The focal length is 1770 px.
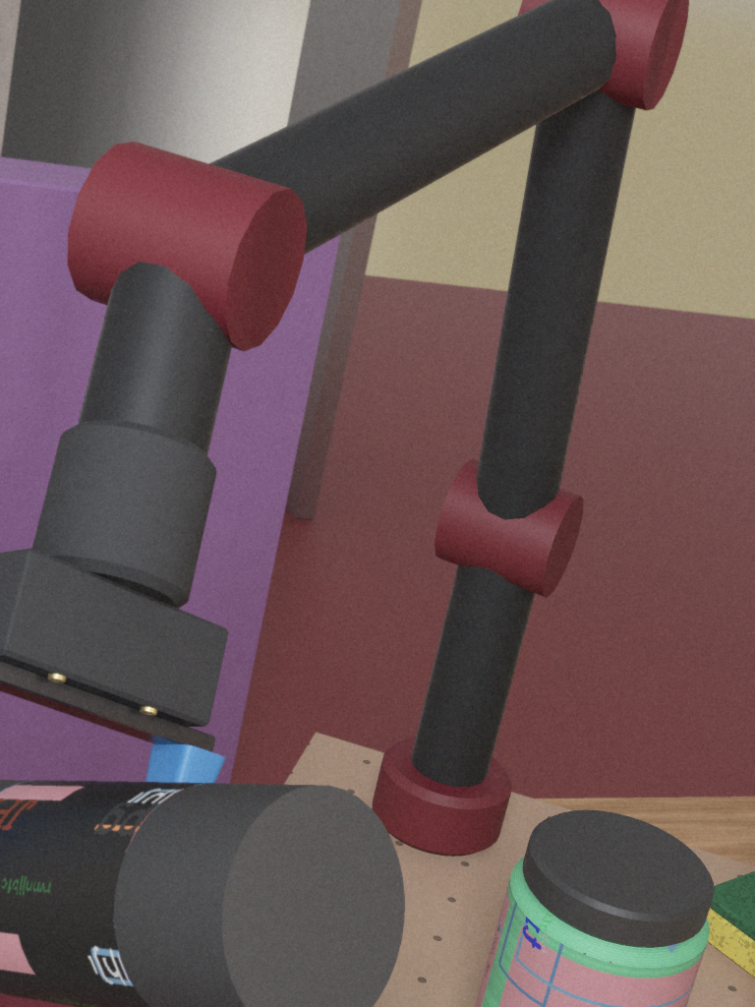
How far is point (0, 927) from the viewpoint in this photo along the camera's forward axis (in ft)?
1.508

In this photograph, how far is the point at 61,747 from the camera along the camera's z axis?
7.108ft

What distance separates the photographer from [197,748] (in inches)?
21.00

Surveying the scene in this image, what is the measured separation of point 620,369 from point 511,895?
178.12 inches

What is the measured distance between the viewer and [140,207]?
54.2cm

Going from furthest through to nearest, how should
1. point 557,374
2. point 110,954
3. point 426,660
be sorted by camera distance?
point 426,660 → point 557,374 → point 110,954

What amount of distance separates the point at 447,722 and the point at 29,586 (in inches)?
16.94

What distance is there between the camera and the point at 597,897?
65.0cm

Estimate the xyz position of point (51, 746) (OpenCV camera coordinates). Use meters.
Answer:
(-0.399, 0.298, 2.161)

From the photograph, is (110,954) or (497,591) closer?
(110,954)

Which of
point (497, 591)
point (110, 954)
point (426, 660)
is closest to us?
point (110, 954)

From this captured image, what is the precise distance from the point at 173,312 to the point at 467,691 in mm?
394

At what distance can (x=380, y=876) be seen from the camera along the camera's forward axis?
43.6cm

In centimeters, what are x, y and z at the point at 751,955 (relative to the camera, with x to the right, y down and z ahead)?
(18.2, 22.0, 85.9)

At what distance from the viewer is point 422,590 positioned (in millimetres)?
3369

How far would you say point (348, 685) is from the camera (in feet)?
9.659

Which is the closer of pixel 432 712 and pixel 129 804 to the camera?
pixel 129 804

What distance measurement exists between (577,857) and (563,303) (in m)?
0.249

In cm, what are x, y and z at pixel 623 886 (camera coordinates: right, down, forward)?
(9.2, 14.3, 66.0)

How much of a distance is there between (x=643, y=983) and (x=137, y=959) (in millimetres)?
287

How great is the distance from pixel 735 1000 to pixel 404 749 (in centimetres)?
20.8

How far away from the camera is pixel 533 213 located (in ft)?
2.522
